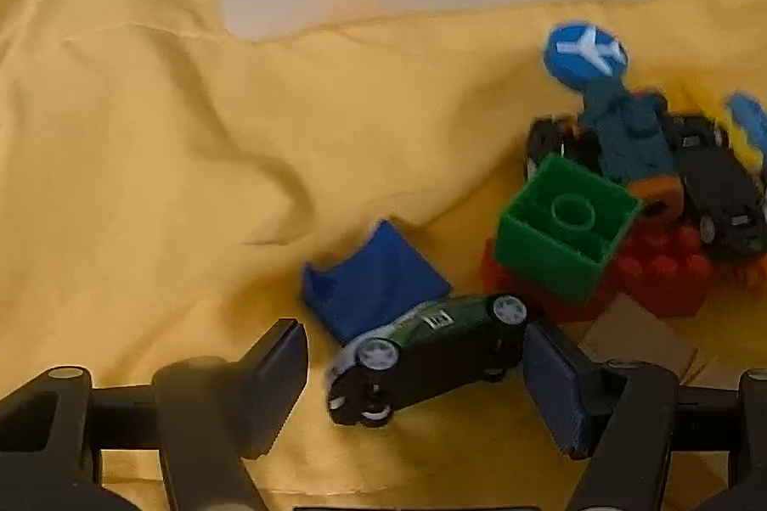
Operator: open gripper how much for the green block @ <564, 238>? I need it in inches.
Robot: 1.2 inches wide.
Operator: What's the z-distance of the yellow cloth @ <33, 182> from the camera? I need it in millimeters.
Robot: The yellow cloth @ <33, 182> sits about 210 millimeters away.
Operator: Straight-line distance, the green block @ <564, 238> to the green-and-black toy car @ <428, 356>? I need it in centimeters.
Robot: The distance is about 4.8 centimeters.
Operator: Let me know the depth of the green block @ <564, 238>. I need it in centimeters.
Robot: 16.6 centimeters from the camera.
